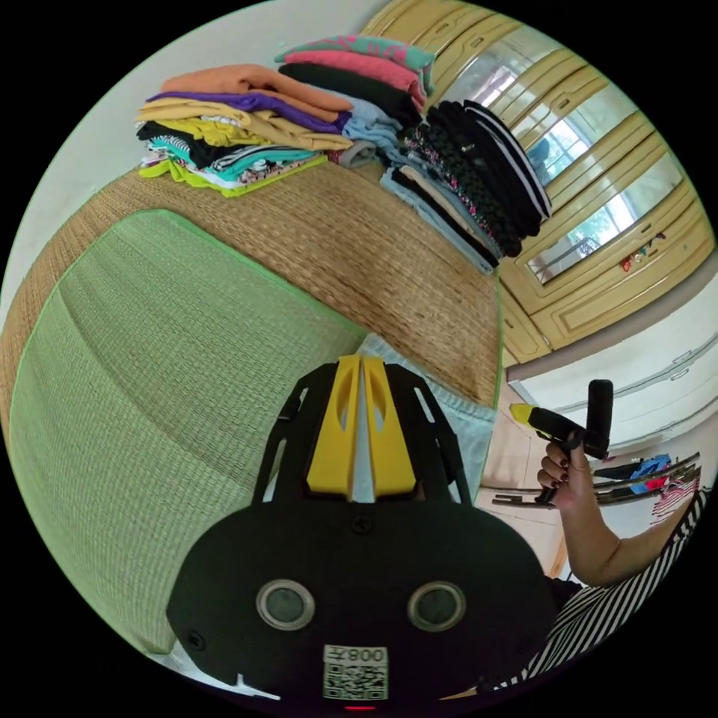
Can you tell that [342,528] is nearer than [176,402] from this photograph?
Yes

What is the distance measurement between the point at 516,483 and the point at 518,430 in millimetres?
299

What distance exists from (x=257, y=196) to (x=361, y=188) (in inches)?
7.27

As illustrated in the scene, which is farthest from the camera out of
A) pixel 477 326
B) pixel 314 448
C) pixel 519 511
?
pixel 519 511

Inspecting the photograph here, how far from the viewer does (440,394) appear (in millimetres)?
198

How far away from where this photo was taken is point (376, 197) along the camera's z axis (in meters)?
0.299

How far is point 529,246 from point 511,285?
17.2cm

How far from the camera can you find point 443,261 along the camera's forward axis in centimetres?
30.3

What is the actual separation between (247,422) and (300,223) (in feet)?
0.741

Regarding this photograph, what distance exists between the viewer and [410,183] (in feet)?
1.007

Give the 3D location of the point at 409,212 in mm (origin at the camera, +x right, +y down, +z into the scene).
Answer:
(88, -286, 324)

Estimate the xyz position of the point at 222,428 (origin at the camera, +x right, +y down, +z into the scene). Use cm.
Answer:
(-9.9, 4.3, 12.7)

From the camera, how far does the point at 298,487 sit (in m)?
0.060

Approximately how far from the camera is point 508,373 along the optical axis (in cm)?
101.2

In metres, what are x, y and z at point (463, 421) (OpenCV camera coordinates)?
(0.102, 0.055, 0.195)

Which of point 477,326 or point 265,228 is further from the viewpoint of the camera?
point 477,326

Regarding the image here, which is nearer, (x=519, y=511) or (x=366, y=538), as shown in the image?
(x=366, y=538)

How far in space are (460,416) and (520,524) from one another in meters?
1.296

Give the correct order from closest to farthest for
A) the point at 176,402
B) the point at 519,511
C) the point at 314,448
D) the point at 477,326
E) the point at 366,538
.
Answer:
the point at 366,538, the point at 314,448, the point at 176,402, the point at 477,326, the point at 519,511

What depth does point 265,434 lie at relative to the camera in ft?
0.457

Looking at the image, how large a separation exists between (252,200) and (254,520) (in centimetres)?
31.5

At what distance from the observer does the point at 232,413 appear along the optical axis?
0.436 feet

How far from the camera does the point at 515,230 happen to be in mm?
276
